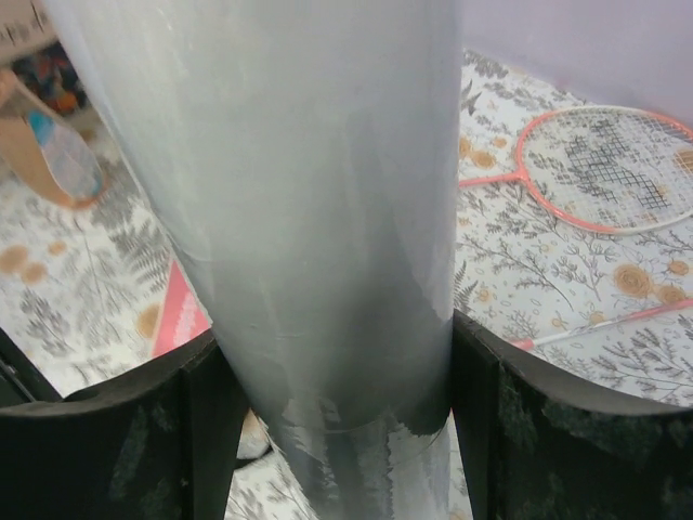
Between the spot at pixel <514, 211> and the spot at pixel <247, 343>, how far is it? Measure in centimetres. Leave out the unit.
47.9
What's the distance to the spot at pixel <218, 170> from the camera position? Measure in centimetres. Leave out the unit.
6.2
Is it the spot at pixel <193, 260> or the spot at pixel <466, 438> that's farther from the camera?
spot at pixel <466, 438>
Please determine whether the spot at pixel <433, 92> is closer to the camera than the spot at pixel <514, 211>. Reply YES or NO.
YES
What's the distance from my viewpoint to the spot at pixel <247, 343>? Measure in centimetres. Leave out the unit.
8.8
